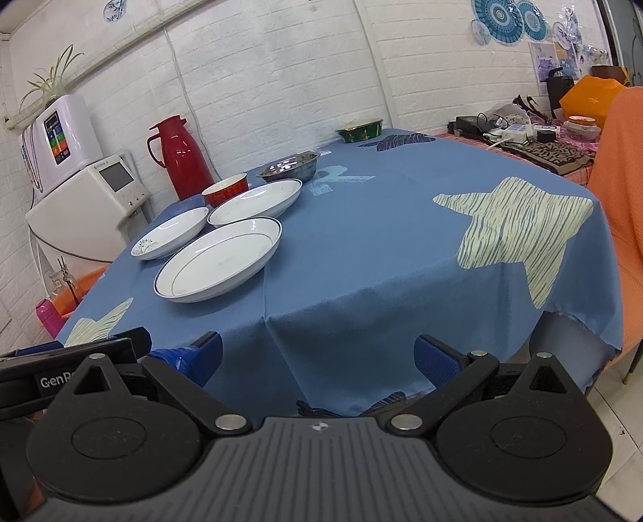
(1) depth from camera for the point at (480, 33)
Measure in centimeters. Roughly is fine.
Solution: 85 centimeters.
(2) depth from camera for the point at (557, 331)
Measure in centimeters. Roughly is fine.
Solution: 37 centimeters.
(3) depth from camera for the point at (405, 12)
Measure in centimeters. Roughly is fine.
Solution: 80 centimeters.
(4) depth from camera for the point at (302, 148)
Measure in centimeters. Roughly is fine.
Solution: 102 centimeters.
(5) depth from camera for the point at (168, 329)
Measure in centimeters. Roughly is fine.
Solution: 29 centimeters.
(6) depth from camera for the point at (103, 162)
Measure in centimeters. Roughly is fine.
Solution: 77 centimeters.
